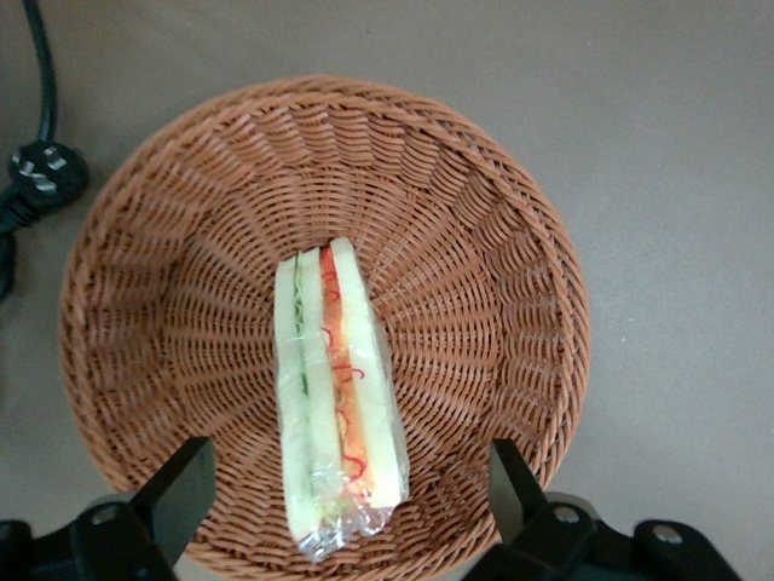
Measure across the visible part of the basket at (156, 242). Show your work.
Real size ≈ 28.8 cm
Opposite edges: (59, 328), (589, 328)
Size in pixels = 589 − 59 = 530 px
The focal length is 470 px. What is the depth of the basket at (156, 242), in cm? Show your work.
Depth = focal length × real size / size in pixels = 470 × 28.8 / 530 = 25.5 cm
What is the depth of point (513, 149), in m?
0.296
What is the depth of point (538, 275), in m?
0.257
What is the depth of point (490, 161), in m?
0.244
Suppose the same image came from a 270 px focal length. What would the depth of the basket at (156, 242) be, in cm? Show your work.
Depth = focal length × real size / size in pixels = 270 × 28.8 / 530 = 14.7 cm
